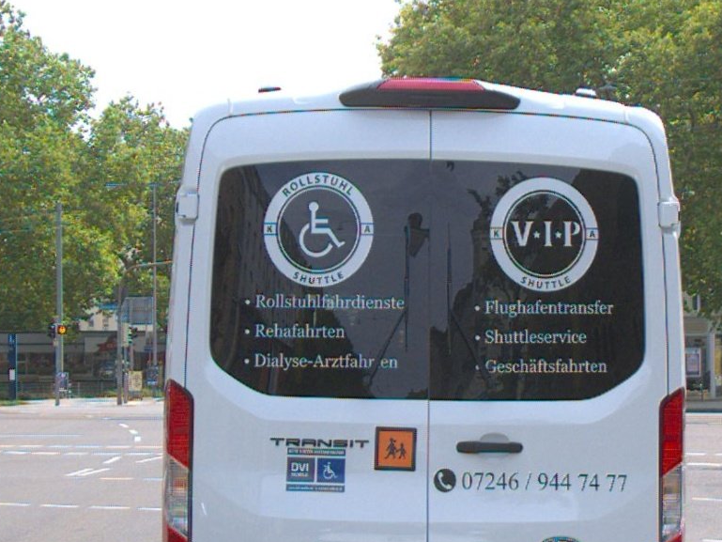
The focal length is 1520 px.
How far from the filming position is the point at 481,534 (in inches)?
204

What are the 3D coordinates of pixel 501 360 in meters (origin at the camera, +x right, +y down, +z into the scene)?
(0.50, 0.30, 5.31)

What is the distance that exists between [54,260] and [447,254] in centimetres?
7204

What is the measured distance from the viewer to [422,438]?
5.23 m

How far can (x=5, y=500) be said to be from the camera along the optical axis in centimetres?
1833

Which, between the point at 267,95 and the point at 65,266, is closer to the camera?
the point at 267,95

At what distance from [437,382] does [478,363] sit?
18cm

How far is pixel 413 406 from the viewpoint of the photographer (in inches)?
207

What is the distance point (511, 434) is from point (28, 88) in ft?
255

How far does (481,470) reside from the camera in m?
5.24

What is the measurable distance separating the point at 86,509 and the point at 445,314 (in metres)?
12.4

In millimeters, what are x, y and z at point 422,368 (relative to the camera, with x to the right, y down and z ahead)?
(216, 325, 5273)

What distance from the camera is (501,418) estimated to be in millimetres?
5261

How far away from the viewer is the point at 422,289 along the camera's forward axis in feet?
17.6

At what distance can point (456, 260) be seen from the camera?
5.32 m

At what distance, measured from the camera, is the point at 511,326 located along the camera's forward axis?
5.36 metres

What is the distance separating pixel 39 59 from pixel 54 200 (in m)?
9.13

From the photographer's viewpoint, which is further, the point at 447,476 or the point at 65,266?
the point at 65,266

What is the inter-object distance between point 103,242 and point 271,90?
72.5 meters

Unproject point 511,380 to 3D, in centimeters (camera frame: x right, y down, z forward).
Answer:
(52, 36, 523)
